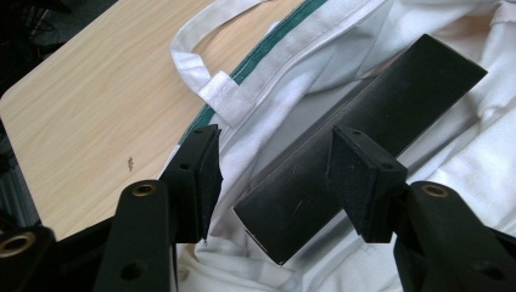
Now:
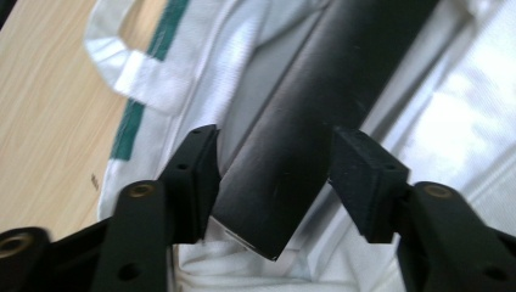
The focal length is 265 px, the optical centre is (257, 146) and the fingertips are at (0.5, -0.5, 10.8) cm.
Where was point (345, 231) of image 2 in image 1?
[342, 260]
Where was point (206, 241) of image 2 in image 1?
[221, 237]
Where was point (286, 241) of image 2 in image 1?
[294, 251]
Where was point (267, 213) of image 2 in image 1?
[284, 224]
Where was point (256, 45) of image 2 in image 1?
[305, 93]
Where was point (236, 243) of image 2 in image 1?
[243, 248]
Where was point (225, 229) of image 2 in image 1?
[244, 229]
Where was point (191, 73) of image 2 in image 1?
[255, 99]
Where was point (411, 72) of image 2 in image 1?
[425, 148]
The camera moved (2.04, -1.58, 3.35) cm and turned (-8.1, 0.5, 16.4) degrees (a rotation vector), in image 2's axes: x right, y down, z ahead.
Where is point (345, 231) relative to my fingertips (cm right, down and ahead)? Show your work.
Match in image 1: (342, 260)
Lens distortion: small
Corrected for the turn = (342, 260) rotated by (8.1, -0.5, -16.4) degrees = (358, 192)
Parallax in y = 192 - 231 = -39 px
Pixels from centre = 192 - 146 = 46 px
Depth = (focal length * move down - pixels from centre * move ahead) / parallax = (265 * (-1.58) - 46 * 3.35) / (-39) = (-418.7 - 154.1) / (-39) = -572.8 / (-39) = 14.7 cm
Right of the camera = (x - centre x) * depth / focal length = (345 - 257) * 14.7 / 265 = 4.9 cm
Down from the camera = (y - centre y) * depth / focal length = (231 - 146) * 14.7 / 265 = 4.7 cm
From the fingertips = (right, down, depth) - fingertips = (4.9, 4.7, 14.7) - (0.5, -0.5, 10.8) = (4.4, 5.2, 3.9) cm
Between the fingers? no
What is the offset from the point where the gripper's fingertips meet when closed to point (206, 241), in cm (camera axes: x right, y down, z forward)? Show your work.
Match in image 1: (221, 237)
Lens distortion: small
Corrected for the turn = (221, 237) rotated by (8.1, -0.5, -16.4) degrees = (241, 204)
Parallax in y = 204 - 241 = -37 px
Pixels from centre = 204 - 146 = 58 px
Depth = (focal length * move down - pixels from centre * move ahead) / parallax = (265 * (-1.58) - 58 * 3.35) / (-37) = (-418.7 - 194.3) / (-37) = -613 / (-37) = 16.6 cm
Right of the camera = (x - centre x) * depth / focal length = (206 - 257) * 16.6 / 265 = -3.2 cm
Down from the camera = (y - centre y) * depth / focal length = (241 - 146) * 16.6 / 265 = 6.0 cm
From the fingertips = (right, down, depth) - fingertips = (-3.2, 6.0, 16.6) - (0.5, -0.5, 10.8) = (-3.7, 6.5, 5.8) cm
Between the fingers? no
